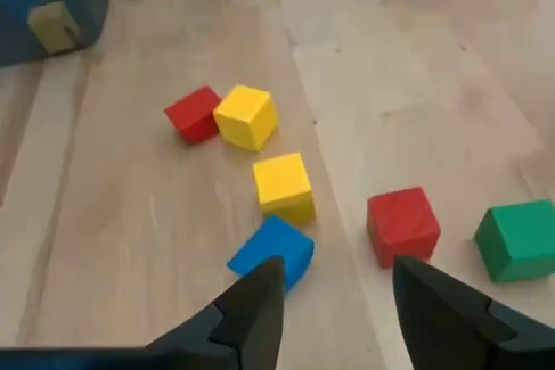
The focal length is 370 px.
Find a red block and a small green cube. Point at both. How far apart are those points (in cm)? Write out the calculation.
Red block: at (189, 113), depth ≈ 26.3 cm
Small green cube: at (525, 245), depth ≈ 17.0 cm
Offset in the image plane ≈ 20.3 cm
Depth offset = 26.3 - 17.0 = 9.3 cm
Total distance = sqrt(offset in the image plane^2 + depth offset^2) = sqrt(20.3^2 + 9.3^2) = 22.3 cm
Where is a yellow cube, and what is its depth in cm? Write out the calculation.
Location: (245, 114)
Edge pixels: (229, 142), (262, 91)
Apparent size = sqrt((262 - 229)^2 + (142 - 91)^2) = 61 px
Physical size ≈ 4.3 cm
Distance = focal length * physical size / apparent size = 370 * 4.3 / 61 = 26.1 cm
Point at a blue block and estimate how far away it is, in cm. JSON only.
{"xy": [278, 239], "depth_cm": 19.7}
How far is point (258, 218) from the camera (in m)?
0.233
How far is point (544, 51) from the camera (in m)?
0.282
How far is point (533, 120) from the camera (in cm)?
24.7
